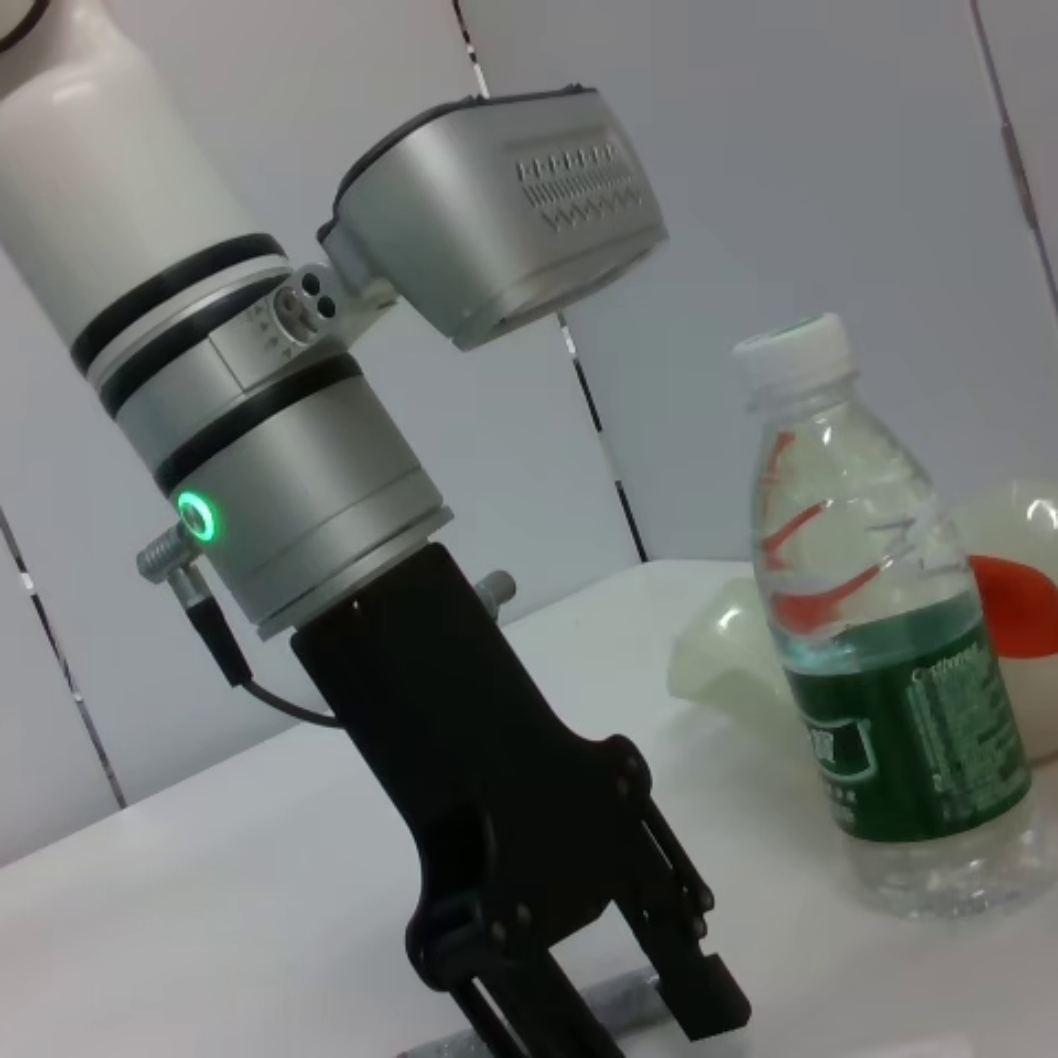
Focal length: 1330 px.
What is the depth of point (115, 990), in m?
0.55
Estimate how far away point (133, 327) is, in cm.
31.6
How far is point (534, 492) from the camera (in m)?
0.94
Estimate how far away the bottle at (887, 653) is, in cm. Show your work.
True size: about 17.7 cm
Edges: (792, 327), (963, 915)
Size in the image = sqrt((963 - 792)^2 + (915 - 327)^2) = 612 px
Depth = focal length * true size / size in the image = 1330 * 17.7 / 612 = 38.5 cm
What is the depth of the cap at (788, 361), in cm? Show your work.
True size: about 2.9 cm
Edges: (746, 376), (846, 342)
Size in the image = sqrt((846 - 746)^2 + (376 - 342)^2) = 106 px
Depth = focal length * true size / size in the image = 1330 * 2.9 / 106 = 36.4 cm
